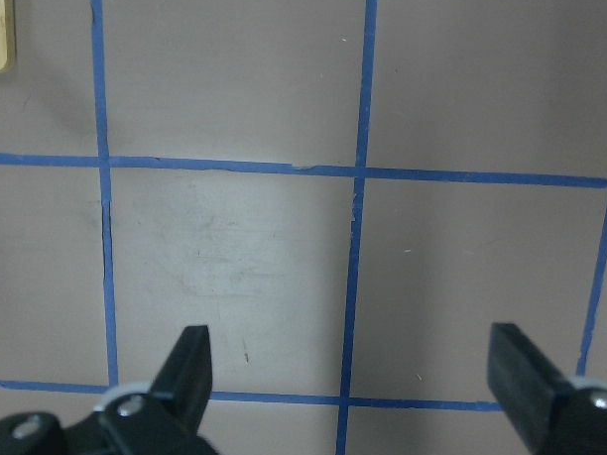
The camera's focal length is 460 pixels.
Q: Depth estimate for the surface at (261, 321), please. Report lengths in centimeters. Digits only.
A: 46
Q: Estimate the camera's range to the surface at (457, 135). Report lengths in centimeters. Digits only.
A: 42
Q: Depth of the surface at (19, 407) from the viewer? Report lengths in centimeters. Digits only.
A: 49
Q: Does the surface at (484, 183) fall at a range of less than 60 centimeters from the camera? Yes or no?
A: yes
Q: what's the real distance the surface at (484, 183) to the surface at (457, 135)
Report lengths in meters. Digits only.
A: 0.05
